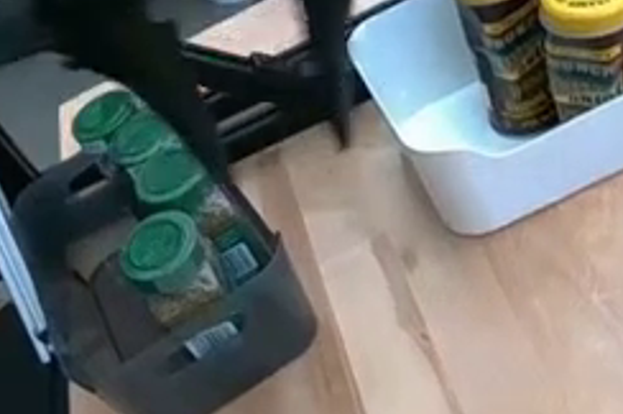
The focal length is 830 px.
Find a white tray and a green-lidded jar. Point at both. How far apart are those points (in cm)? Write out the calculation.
White tray: pixel (494, 177), depth ≈ 44.2 cm
Green-lidded jar: pixel (177, 187), depth ≈ 43.5 cm
Gap in the image plane ≈ 16.8 cm
Depth gap = 44.2 - 43.5 = 0.7 cm
Distance = √(gap in the image plane² + depth gap²) = √(16.8² + 0.7²) = 16.8 cm
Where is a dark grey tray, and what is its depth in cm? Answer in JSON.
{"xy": [126, 359], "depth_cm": 43.8}
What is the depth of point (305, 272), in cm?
52.3
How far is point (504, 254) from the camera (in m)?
0.469
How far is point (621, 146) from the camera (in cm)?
44.8
